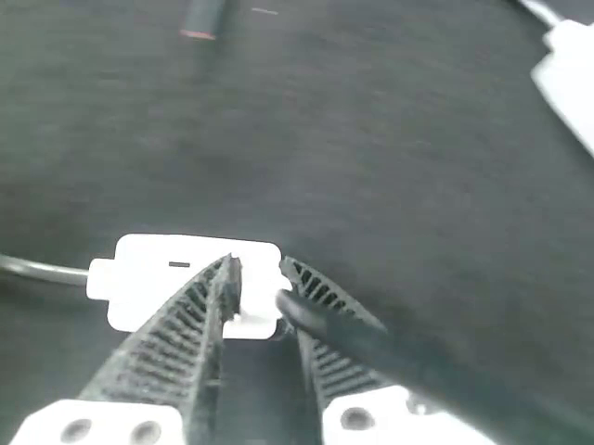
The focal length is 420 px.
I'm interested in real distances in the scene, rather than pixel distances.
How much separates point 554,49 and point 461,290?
0.109 meters

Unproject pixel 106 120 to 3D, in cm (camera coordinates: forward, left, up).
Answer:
(15.6, 7.4, 3.8)

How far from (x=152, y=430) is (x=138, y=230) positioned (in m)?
0.092

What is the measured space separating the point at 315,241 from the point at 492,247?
69mm

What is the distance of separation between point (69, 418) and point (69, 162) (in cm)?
10.7

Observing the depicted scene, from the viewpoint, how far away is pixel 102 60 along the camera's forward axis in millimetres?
158

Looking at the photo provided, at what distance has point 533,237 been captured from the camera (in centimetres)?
16.3

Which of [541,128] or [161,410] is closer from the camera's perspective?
[161,410]

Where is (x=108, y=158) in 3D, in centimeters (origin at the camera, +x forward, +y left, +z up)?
(15.4, 7.2, 2.4)

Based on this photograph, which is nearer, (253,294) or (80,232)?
(253,294)

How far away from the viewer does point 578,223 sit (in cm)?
16.5

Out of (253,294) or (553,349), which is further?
(553,349)

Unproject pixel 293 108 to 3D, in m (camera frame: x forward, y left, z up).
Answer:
(0.163, 0.004, 0.045)

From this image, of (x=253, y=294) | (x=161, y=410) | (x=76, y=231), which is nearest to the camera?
(x=161, y=410)

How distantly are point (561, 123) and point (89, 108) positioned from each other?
0.186m

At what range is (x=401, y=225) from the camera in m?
0.162

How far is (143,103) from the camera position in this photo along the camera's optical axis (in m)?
0.158

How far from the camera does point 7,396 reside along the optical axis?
141 mm

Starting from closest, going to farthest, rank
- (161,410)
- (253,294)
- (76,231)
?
(161,410)
(253,294)
(76,231)

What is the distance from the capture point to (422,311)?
0.159 meters

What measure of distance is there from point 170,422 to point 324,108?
12.6cm

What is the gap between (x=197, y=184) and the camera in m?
0.156

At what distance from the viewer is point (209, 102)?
0.525 feet
